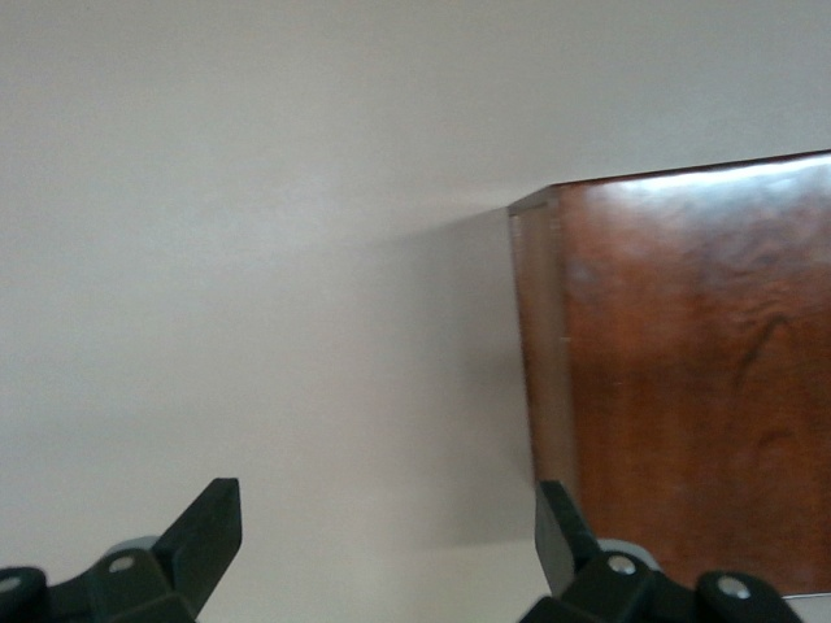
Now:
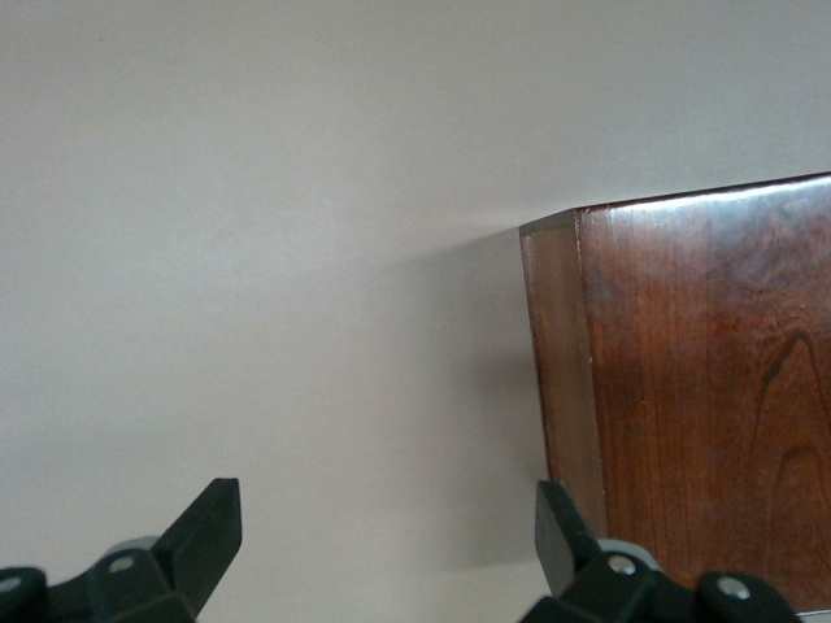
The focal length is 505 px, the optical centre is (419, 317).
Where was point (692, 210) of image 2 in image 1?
[673, 189]
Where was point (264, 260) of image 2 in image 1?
[251, 235]
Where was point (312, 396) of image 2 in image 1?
[298, 372]
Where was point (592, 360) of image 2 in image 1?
[569, 340]
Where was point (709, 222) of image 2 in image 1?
[690, 202]
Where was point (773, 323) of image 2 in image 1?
[752, 306]
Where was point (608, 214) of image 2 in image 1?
[586, 191]
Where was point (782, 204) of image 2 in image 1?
[766, 184]
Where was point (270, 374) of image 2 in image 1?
[257, 350]
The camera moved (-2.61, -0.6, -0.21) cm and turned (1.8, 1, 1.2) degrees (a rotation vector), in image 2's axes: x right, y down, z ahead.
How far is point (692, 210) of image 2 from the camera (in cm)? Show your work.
In image 1: (673, 189)
Lens distortion: small
Without the rotation = (673, 189) rotated by (-1.8, -1, -1.2) degrees = (658, 202)
Parallax in x = 658 − 692 = -34 px
Pixels from centre = 658 − 419 = 239 px
Depth = (focal length × move right − pixels from centre × move ahead) ÷ parallax = (505 × (-2.61) − 239 × (-0.21)) ÷ (-34) = (-1318.05 − (-50.19)) ÷ (-34) = -1267.86 ÷ (-34) = 37.3 cm
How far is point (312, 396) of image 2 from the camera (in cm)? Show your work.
In image 1: (298, 372)
Lens distortion: small
Without the rotation = (298, 372) rotated by (-1.8, -1, -1.2) degrees = (289, 391)
Parallax in x = 289 − 312 = -23 px
Pixels from centre = 289 − 419 = -130 px
Depth = (focal length × move right − pixels from centre × move ahead) ÷ parallax = (505 × (-2.61) − (-130) × (-0.21)) ÷ (-23) = (-1318.05 − 27.3) ÷ (-23) = -1345.35 ÷ (-23) = 58.5 cm
